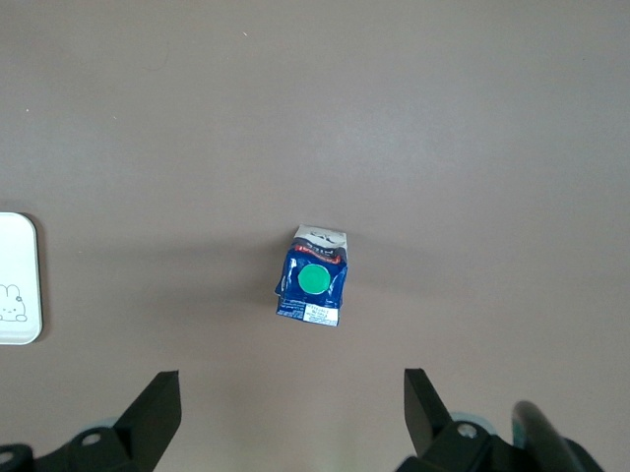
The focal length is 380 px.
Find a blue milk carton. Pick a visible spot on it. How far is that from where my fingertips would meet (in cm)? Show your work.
Where the fingertips would meet: at (292, 376), depth ≈ 16.4 cm
Blue milk carton: at (309, 289), depth ≈ 41.1 cm
Ahead = object depth - fingertip depth = 41.1 - 16.4 = 24.7 cm
Right of the fingertips ≈ 0.3 cm
Down from the fingertips ≈ -0.4 cm
Total distance = sqrt(ahead^2 + right^2 + down^2) = sqrt(24.7^2 + 0.3^2 + (-0.4)^2) = 24.7 cm
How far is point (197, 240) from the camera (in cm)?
61.4
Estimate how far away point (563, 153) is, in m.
0.59
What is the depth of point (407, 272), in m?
0.62
